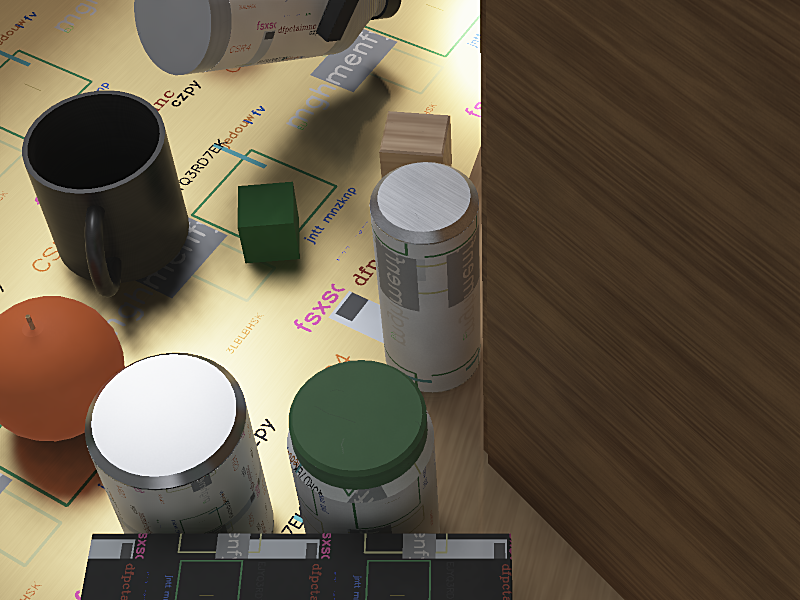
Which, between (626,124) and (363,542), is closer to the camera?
(626,124)

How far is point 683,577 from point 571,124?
232 millimetres

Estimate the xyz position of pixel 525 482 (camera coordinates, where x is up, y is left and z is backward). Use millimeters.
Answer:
(-92, -64, -705)

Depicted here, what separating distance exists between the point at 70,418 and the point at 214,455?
0.439 feet

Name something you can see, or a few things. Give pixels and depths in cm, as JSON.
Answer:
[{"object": "cube", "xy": [268, 222], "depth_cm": 80.3}]

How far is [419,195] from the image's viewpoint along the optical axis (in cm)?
67.2

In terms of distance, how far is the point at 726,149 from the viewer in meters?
0.423

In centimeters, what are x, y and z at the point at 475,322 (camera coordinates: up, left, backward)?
(-1.2, -4.0, -73.2)

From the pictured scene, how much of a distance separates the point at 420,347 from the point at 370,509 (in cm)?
12.7

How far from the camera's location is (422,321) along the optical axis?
0.707 metres

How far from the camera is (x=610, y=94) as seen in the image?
45.7cm

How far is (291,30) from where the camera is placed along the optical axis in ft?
2.673

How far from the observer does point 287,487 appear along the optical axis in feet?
2.401

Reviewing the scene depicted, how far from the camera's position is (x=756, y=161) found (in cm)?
41.4

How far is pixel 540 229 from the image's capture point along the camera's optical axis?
1.793ft

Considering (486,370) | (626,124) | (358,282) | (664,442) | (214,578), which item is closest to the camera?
(626,124)

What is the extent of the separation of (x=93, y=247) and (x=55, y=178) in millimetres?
95

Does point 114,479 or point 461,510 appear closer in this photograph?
point 114,479
